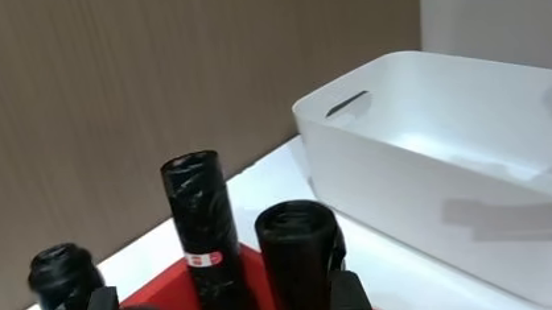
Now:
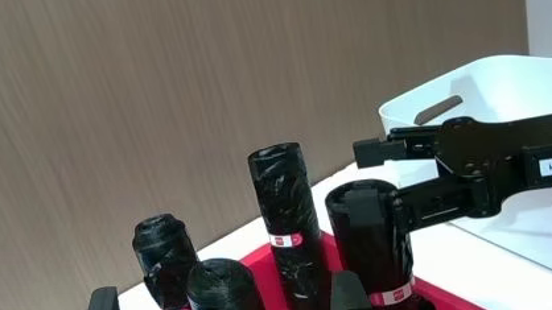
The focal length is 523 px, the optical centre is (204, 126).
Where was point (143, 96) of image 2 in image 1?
[35, 92]
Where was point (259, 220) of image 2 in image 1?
[165, 223]
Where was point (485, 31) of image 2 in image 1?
[385, 23]
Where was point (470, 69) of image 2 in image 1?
[377, 65]
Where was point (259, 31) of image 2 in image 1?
[167, 18]
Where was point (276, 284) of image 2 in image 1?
[193, 303]
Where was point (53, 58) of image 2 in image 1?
out of view
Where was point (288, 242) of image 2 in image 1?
[207, 261]
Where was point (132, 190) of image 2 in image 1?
[24, 199]
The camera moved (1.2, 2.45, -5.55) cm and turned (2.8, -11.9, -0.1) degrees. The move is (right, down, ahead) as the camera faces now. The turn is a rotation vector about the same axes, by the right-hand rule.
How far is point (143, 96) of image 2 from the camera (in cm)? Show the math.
In image 1: (35, 92)
Lens distortion: small
Corrected for the turn = (35, 92) rotated by (-2.8, 11.9, 0.1) degrees = (149, 118)
Parallax in y = 118 − 96 = 22 px
Pixels from centre = 118 − 126 = -8 px
Depth = (focal length × move down − pixels from centre × move ahead) ÷ parallax = (523 × 2.45 − (-8) × (-5.55)) ÷ 22 = (1281.35 − 44.4) ÷ 22 = 1236.95 ÷ 22 = 56.2 cm
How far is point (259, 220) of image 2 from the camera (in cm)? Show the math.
In image 1: (165, 223)
Lens distortion: small
Corrected for the turn = (165, 223) rotated by (-2.8, 11.9, 0.1) degrees = (274, 250)
Parallax in y = 250 − 220 = 30 px
Pixels from centre = 250 − 126 = 124 px
Depth = (focal length × move down − pixels from centre × move ahead) ÷ parallax = (523 × 2.45 − 124 × (-5.55)) ÷ 30 = (1281.35 − (-688.2)) ÷ 30 = 1969.55 ÷ 30 = 65.7 cm
